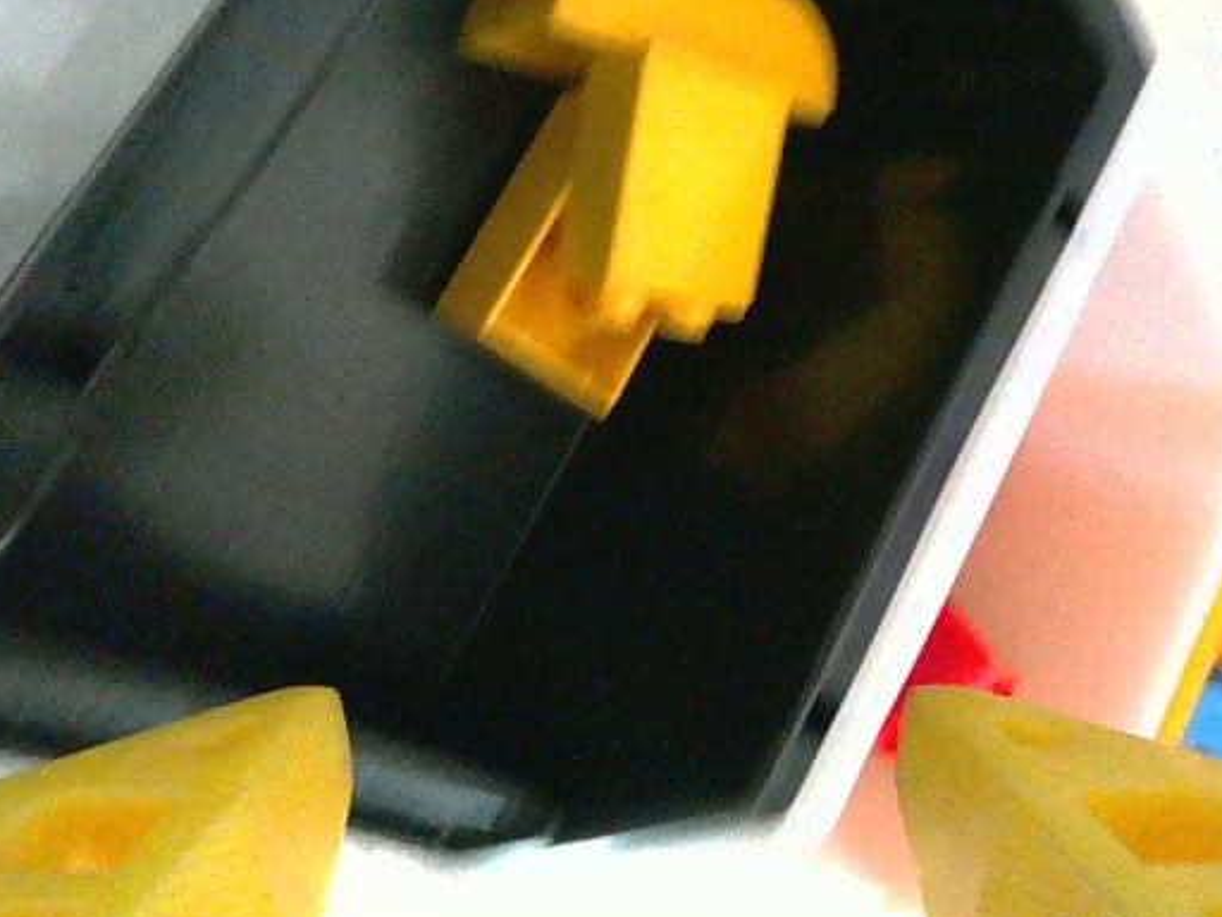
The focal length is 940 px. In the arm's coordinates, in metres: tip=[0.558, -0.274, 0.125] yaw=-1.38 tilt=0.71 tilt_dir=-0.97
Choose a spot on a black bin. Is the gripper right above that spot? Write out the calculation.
Black bin: pixel (223, 521)
Spot straight below the gripper: (293, 505)
Error right in the image ≈ -0.012 m
Error up in the image ≈ 0.000 m
Image right, in the arm's axes = (cos(yaw), sin(yaw)) = (cos(-1.38), sin(-1.38)) = (0.190, -0.982)
Image up, in the arm's axes = (-sin(yaw), cos(yaw)) = (0.982, 0.190)
Move = error right × image right + error up × image up = -0.012 × (0.190, -0.982) + 0.000 × (0.982, 0.190) = (-0.002, 0.012) m
Goal = tip + move = (0.558, -0.274) + (-0.002, 0.012) = (0.556, -0.262) m
Distance to move = √((-0.002)² + 0.012²) = 0.012 m
Lined up (within 0.02 m)? 0.012 < 0.02, so yes
